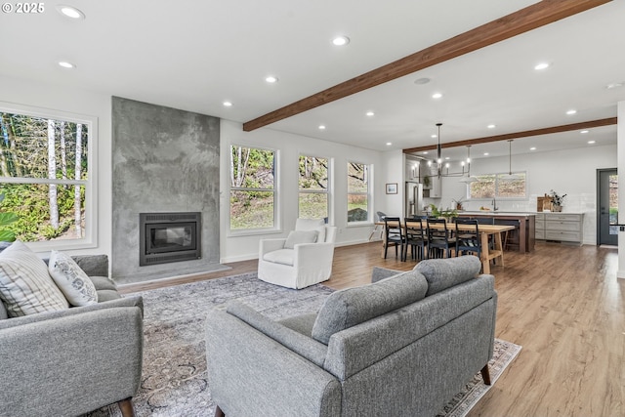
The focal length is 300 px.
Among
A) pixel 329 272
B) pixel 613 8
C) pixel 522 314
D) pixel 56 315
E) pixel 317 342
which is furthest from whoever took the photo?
pixel 329 272

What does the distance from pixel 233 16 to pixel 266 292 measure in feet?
9.72

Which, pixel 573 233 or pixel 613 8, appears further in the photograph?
pixel 573 233

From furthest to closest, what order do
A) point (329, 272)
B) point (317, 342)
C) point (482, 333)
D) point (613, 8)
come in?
point (329, 272) > point (613, 8) > point (482, 333) > point (317, 342)

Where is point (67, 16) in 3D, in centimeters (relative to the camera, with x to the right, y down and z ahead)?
(-202, -159, 245)

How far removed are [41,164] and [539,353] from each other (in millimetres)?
5904

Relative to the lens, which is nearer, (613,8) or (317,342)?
(317,342)

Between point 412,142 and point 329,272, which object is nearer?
point 329,272

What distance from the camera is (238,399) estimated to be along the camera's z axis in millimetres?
1277

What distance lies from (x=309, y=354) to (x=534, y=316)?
3.02m

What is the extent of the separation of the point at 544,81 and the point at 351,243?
5236mm

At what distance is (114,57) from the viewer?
314 centimetres

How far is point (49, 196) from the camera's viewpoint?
4.06 metres

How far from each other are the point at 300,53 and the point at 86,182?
140 inches

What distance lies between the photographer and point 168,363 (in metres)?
2.09

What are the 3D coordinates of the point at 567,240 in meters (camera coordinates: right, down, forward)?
(6.70, 0.85, 7.81)

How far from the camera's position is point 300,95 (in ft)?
14.0

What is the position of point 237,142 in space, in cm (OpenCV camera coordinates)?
(-145, -129, 576)

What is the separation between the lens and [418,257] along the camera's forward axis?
596 cm

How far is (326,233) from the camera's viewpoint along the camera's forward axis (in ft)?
14.8

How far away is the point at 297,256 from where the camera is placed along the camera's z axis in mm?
3887

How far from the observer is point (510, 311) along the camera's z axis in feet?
10.4

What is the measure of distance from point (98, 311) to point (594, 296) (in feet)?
16.4
